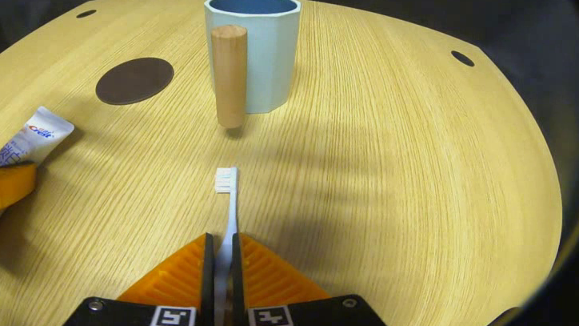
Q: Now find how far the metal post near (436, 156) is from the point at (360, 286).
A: not in view
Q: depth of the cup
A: 0.171 metres
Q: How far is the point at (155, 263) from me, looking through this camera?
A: 0.133 metres
